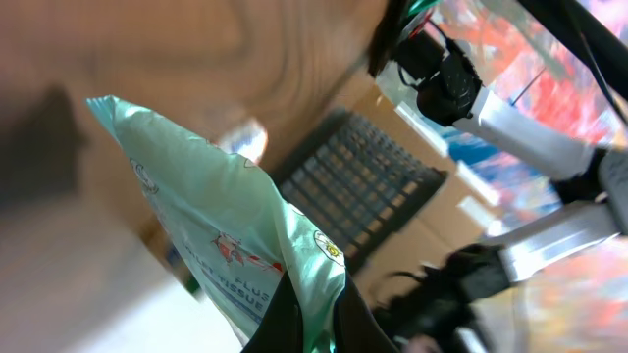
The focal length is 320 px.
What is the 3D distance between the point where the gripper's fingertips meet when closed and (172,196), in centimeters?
5.5

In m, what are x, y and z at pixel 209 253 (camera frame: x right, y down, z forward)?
(-0.034, 0.026, 0.106)

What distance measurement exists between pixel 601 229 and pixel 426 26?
0.383 meters

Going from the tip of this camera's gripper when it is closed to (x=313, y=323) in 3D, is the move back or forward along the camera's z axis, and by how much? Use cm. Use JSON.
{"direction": "back", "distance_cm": 2.2}

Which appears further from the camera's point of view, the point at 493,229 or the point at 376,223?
the point at 493,229

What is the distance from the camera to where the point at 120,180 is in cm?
19.7

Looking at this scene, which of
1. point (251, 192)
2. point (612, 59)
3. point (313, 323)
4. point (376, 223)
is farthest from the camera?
point (376, 223)

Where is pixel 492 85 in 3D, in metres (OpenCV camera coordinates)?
(0.595, -0.294, 1.040)

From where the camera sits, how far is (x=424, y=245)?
3.560 ft

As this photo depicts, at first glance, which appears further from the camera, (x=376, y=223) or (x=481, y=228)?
(x=481, y=228)

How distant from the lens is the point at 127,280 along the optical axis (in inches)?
16.67

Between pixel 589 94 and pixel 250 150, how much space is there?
1.217 meters

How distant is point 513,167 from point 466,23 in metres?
0.498

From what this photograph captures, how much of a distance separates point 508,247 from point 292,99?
357mm

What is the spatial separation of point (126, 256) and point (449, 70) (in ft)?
1.568

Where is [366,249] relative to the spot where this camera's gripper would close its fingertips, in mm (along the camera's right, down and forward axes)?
(112, 116, 551)

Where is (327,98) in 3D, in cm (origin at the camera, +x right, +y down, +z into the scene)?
(2.7, -12.9, 53.6)

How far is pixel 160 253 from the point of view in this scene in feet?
1.043

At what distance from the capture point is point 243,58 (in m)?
0.199

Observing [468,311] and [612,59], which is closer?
[612,59]

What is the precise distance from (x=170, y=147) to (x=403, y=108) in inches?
41.24

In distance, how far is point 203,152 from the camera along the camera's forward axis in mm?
104

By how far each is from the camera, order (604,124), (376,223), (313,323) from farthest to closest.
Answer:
(604,124)
(376,223)
(313,323)

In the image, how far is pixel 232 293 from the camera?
0.108 meters

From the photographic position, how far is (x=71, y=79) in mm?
112

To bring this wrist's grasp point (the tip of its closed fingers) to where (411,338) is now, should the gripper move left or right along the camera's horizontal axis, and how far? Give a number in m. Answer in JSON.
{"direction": "right", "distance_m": 0.133}

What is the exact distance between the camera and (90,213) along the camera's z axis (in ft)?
0.652
